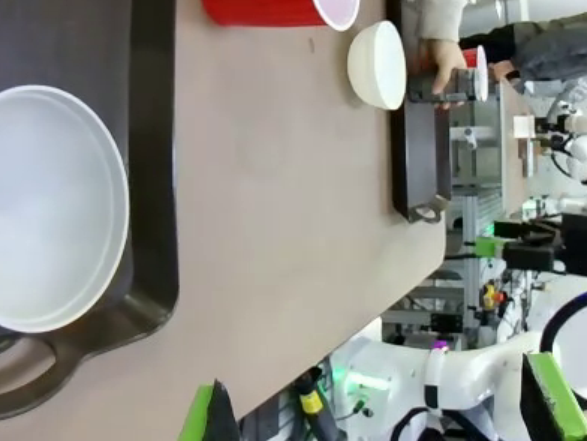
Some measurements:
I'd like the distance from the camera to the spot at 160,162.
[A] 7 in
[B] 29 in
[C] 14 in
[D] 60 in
[C] 14 in

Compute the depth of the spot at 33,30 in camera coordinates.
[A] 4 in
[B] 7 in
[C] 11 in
[C] 11 in

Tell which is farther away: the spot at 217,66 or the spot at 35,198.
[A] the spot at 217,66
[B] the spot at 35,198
[A] the spot at 217,66

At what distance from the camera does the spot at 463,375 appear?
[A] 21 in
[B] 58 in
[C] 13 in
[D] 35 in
[D] 35 in

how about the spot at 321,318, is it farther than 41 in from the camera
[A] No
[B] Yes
[A] No

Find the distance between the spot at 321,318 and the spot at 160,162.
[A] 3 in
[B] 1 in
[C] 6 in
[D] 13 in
[D] 13 in

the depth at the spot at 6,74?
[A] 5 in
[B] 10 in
[B] 10 in

